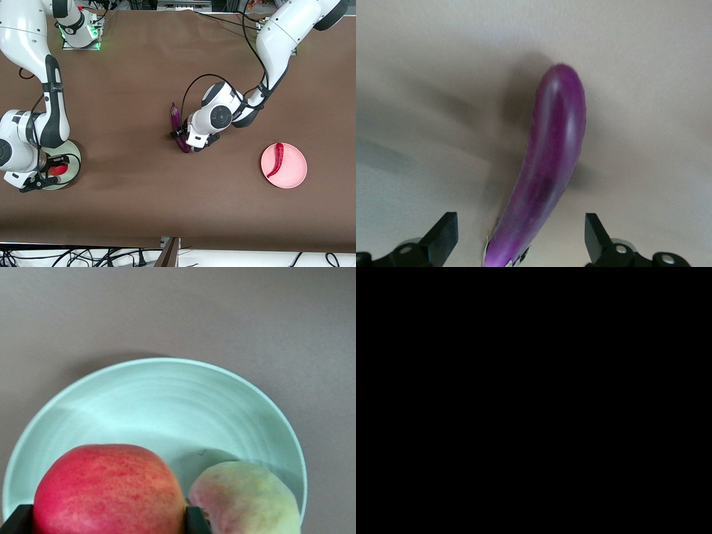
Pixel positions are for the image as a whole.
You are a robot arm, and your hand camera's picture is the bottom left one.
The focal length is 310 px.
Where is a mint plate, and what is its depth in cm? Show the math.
Pixel: (138, 405)
Endpoints: (19, 438), (296, 437)
Span in the image = sqrt((296 - 19)^2 + (438 - 437)^2) = 277 px
Real span: about 19.7 cm
Depth = focal length * real span / span in the image = 310 * 19.7 / 277 = 22.0 cm
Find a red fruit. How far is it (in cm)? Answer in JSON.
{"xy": [108, 519], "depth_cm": 12.3}
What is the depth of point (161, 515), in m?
0.129
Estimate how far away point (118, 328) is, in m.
0.222
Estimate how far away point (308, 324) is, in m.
0.230
